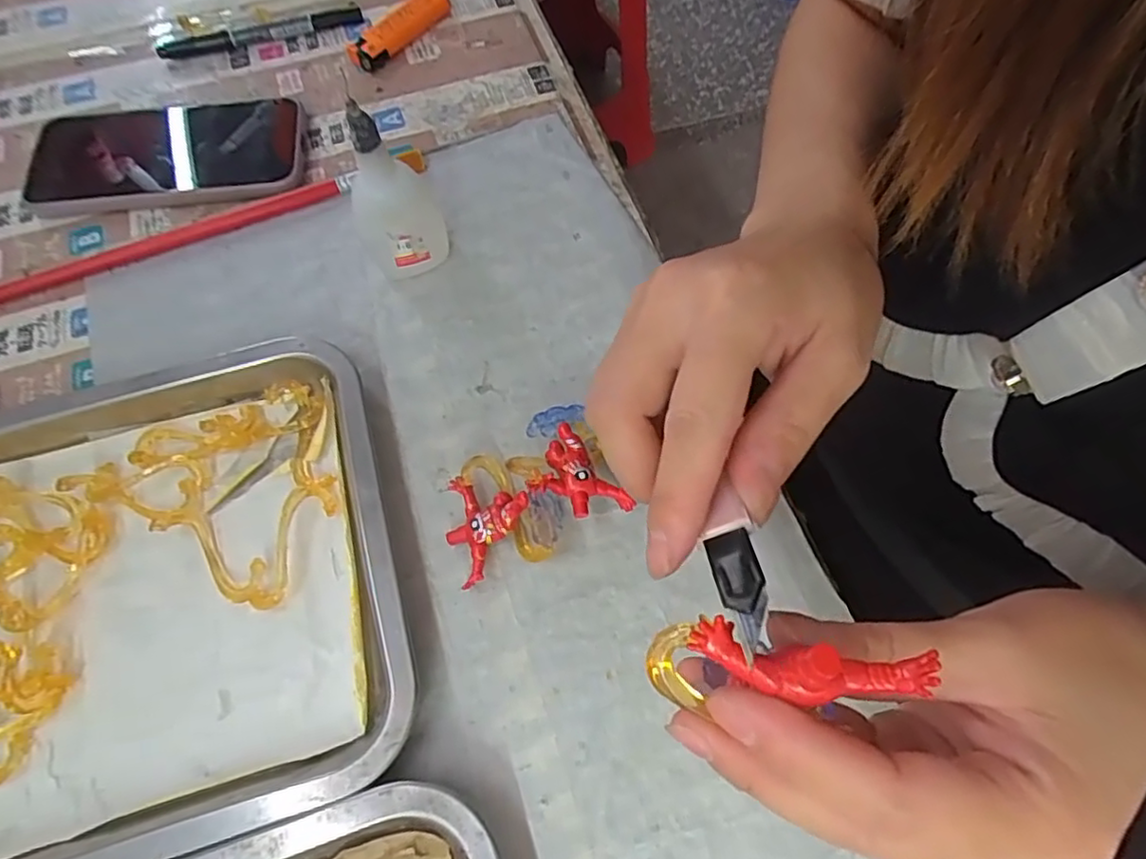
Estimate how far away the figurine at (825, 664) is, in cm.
13.1
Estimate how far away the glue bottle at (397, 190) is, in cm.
31.7
